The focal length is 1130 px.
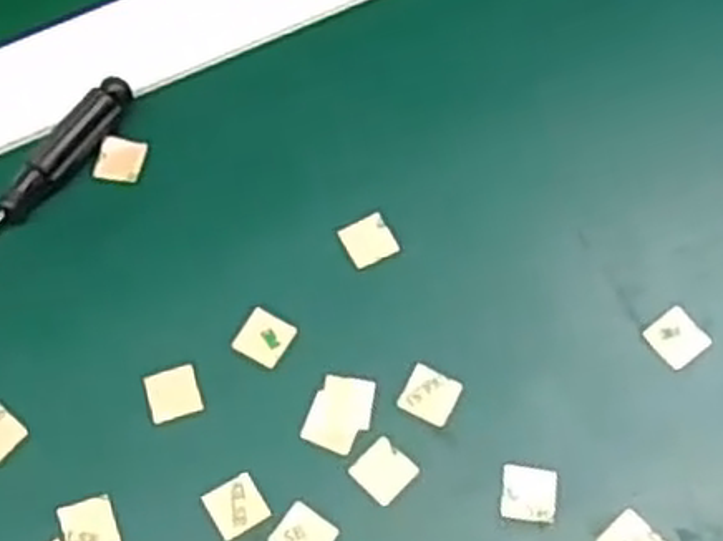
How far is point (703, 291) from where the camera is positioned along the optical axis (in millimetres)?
362

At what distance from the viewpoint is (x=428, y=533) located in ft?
1.081

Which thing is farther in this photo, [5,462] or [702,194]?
[702,194]

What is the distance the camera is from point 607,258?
36.8 centimetres

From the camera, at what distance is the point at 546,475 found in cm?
33.5

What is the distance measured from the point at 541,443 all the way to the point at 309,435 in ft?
0.228

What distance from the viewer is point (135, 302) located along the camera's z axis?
361 millimetres

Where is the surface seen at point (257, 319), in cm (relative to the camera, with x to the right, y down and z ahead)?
(-3.3, 1.5, 35.7)

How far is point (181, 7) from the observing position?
1.336 feet

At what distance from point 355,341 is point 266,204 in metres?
0.057

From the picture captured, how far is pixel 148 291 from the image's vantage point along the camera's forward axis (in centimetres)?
36.3

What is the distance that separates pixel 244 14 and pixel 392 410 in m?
0.153

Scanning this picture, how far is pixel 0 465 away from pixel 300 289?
0.107m

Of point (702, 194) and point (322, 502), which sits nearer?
point (322, 502)

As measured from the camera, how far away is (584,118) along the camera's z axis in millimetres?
395

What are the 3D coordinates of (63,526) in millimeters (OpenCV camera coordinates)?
(-87, 75, 329)

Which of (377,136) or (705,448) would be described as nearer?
(705,448)

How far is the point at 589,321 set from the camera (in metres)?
0.358

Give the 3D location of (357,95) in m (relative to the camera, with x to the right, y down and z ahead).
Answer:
(-0.001, -0.060, 0.387)

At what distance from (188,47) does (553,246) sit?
143 millimetres

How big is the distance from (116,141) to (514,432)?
6.50 inches
